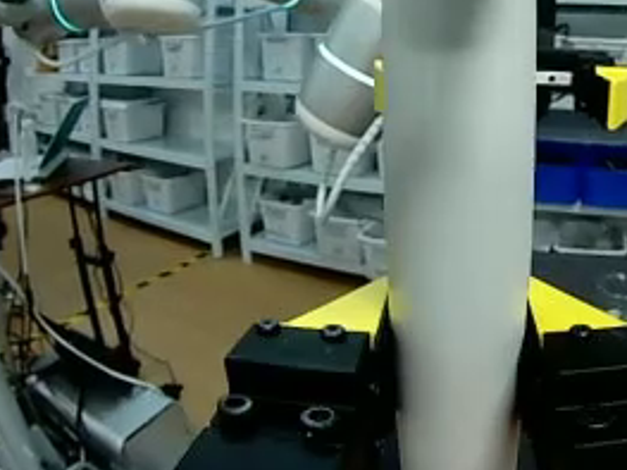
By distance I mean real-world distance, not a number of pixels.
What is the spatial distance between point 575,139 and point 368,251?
1.147 m

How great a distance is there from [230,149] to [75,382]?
199.5cm

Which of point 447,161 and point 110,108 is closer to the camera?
point 447,161

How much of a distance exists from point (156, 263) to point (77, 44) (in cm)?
186.7

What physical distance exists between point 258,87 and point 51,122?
2379mm

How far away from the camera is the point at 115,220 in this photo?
3.411m

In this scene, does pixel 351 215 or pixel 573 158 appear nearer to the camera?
pixel 573 158

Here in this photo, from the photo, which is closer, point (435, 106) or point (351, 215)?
point (435, 106)

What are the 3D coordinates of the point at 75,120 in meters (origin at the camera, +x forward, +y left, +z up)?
(1.619, 0.865, 0.332)

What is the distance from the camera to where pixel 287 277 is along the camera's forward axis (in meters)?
2.589

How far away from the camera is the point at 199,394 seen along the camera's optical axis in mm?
1702

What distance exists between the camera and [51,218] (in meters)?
3.365

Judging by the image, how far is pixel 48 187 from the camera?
4.354 feet

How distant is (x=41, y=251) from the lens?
280.7 cm

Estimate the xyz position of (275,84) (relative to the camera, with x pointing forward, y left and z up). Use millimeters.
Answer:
(2331, 196, 699)

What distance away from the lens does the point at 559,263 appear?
2.545 ft

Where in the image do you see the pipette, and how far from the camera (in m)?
(456, 139), 0.071 m

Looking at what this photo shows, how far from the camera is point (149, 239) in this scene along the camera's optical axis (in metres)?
3.076
